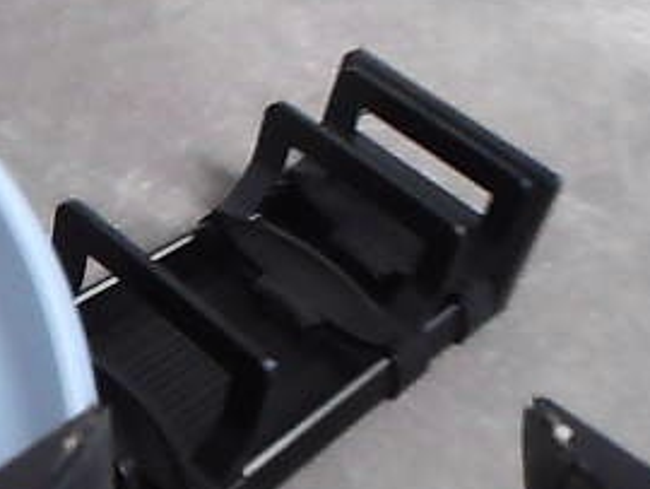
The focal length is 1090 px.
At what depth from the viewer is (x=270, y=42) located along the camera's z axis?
64.0cm

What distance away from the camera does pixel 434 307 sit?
45.5cm

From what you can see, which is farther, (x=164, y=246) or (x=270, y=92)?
(x=270, y=92)

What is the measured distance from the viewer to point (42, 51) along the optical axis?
581mm

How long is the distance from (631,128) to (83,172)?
1.080 ft

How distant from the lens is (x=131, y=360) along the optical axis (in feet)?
1.373

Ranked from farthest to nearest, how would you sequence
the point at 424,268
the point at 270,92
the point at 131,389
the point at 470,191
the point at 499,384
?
the point at 270,92, the point at 470,191, the point at 499,384, the point at 424,268, the point at 131,389

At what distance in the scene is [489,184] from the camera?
46.7 cm

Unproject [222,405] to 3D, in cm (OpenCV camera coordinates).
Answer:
(-3.5, 5.5, 37.2)

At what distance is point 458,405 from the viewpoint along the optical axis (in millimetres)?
461

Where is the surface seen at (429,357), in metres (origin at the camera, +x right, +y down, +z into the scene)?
(0.045, 0.048, 0.468)

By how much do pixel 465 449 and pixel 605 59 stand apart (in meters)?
0.357

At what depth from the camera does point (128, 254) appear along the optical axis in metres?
0.375

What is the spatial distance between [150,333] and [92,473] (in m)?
0.313

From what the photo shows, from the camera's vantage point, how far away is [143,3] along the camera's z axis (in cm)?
63.7

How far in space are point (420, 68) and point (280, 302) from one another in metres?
0.244

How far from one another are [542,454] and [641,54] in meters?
0.646

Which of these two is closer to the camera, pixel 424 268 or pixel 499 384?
pixel 424 268

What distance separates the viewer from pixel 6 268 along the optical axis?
0.243 meters

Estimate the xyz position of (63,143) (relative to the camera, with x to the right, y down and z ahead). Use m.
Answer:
(-0.127, -0.049, 0.530)

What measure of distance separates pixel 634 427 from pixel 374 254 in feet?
0.439

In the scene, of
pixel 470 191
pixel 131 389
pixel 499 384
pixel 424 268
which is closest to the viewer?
pixel 131 389
